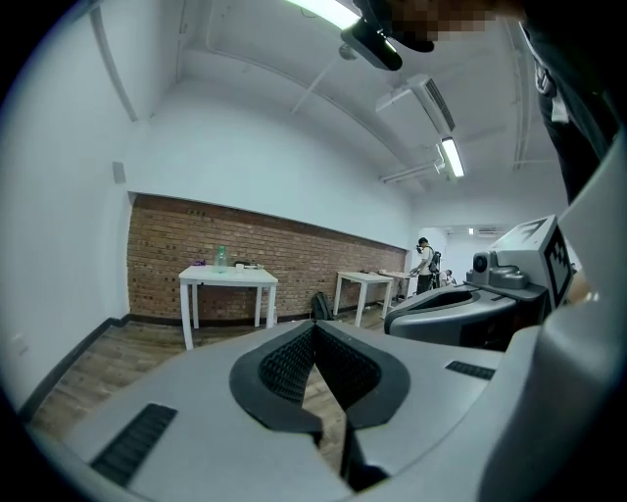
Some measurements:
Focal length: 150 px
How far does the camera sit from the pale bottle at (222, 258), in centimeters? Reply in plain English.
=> The distance from the camera to the pale bottle at (222, 258) is 120.1 cm.
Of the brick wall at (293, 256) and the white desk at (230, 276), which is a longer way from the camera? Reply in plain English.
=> Comparing the brick wall at (293, 256) with the white desk at (230, 276), the object at greater depth is the brick wall.
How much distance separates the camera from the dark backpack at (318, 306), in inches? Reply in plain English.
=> The dark backpack at (318, 306) is at a depth of 84.2 in.
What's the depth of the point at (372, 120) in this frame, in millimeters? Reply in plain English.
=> From the viewpoint of this photo, the point at (372, 120) is 1860 mm away.
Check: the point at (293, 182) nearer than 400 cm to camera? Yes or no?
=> Yes.
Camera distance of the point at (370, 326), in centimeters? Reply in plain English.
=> The range from the camera to the point at (370, 326) is 211.8 cm.
